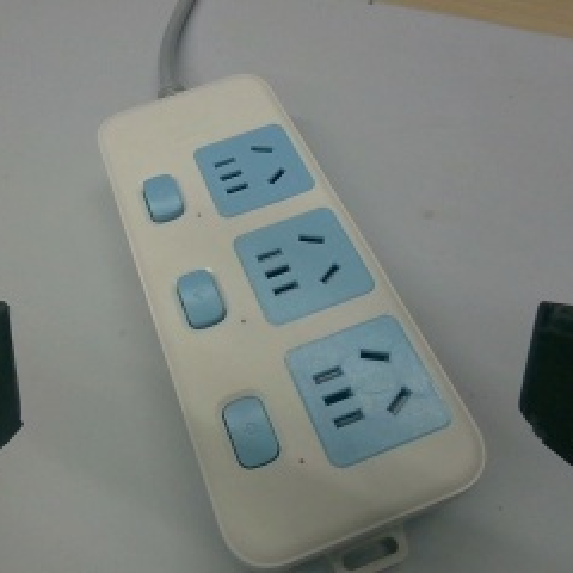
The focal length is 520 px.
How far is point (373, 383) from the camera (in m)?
0.140
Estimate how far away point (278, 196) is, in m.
0.174
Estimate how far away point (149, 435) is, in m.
0.169
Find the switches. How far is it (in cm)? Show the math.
Position in the image: (199, 297)
Opposite edges: (181, 305), (217, 293)
Apparent span = sqrt((217 - 181)**2 + (305 - 293)**2) = 38 px
Real span ~ 1.1 cm
Depth = focal length * real span / apparent span = 520 * 1.1 / 38 = 15.1 cm
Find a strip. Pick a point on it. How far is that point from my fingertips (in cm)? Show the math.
Where the fingertips would meet: at (262, 316), depth ~ 11.2 cm
Strip: at (290, 323), depth ~ 15.1 cm
Ahead = object depth - fingertip depth = 15.1 - 11.2 = 3.9 cm
Right of the fingertips ~ 1.1 cm
Down from the fingertips ~ 0.4 cm
Straight-line distance = sqrt(ahead**2 + right**2 + down**2) = sqrt(3.9**2 + 1.1**2 + 0.4**2) = 4.1 cm
